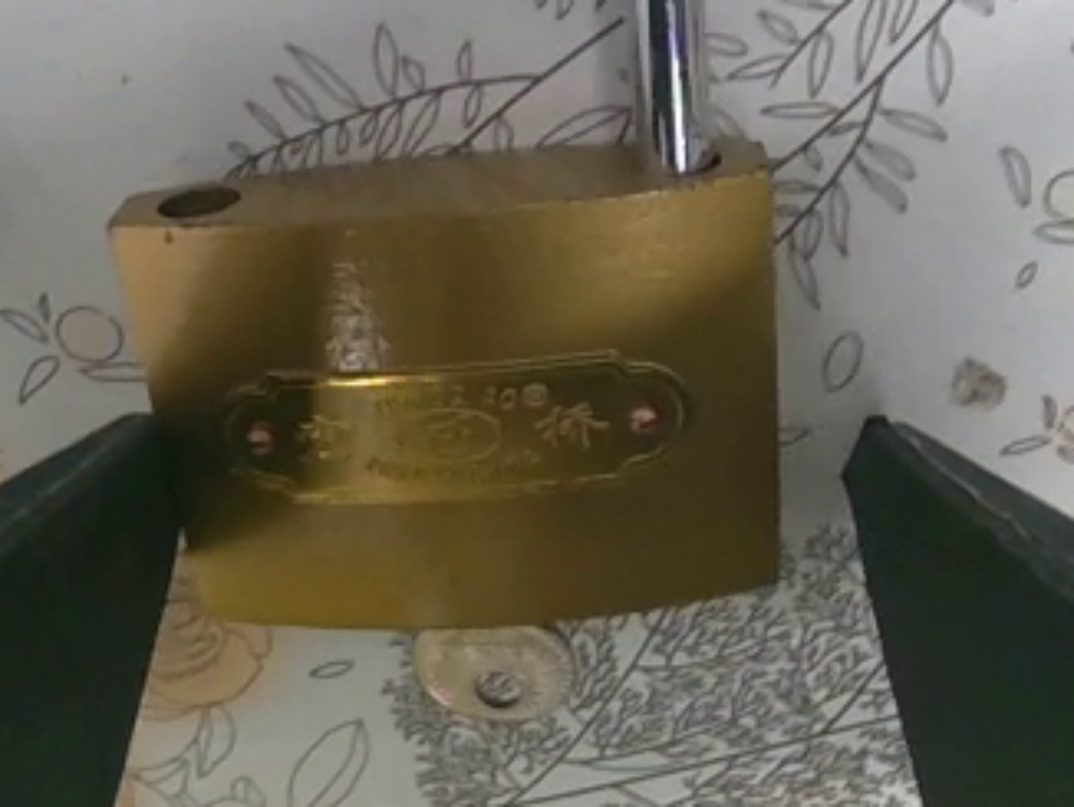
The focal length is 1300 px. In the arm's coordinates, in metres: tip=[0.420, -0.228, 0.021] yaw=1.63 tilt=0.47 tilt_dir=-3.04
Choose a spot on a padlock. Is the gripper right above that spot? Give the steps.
Padlock: pixel (466, 390)
Where the gripper would land: (519, 451)
Error right in the picture ≈ -0.005 m
Error up in the picture ≈ 0.015 m
Picture right, in the arm's axes = (cos(yaw), sin(yaw)) = (cos(1.63), sin(1.63)) = (-0.059, 0.998)
Picture up, in the arm's axes = (-sin(yaw), cos(yaw)) = (-0.998, -0.059)
Move = error right × picture right + error up × picture up = -0.005 × (-0.059, 0.998) + 0.015 × (-0.998, -0.059) = (-0.015, -0.006) m
Goal = tip + move = (0.420, -0.228) + (-0.015, -0.006) = (0.405, -0.234) m
Distance to move = √((-0.015)² + (-0.006)²) = 0.016 m
Lined up (within 0.02 m)? 0.016 < 0.02, so yes
